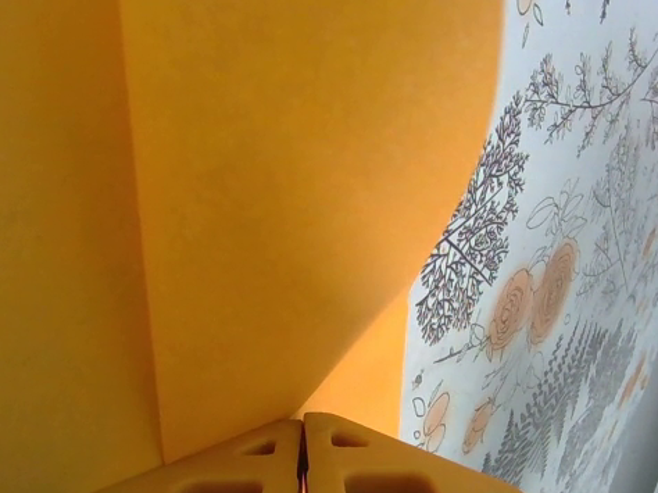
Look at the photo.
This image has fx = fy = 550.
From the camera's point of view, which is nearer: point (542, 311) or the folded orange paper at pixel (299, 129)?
the folded orange paper at pixel (299, 129)

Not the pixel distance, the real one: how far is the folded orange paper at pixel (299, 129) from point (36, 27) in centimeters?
3.4 cm

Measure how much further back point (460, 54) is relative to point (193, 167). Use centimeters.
3.8 cm

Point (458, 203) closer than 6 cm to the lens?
no

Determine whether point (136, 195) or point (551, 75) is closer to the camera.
point (136, 195)

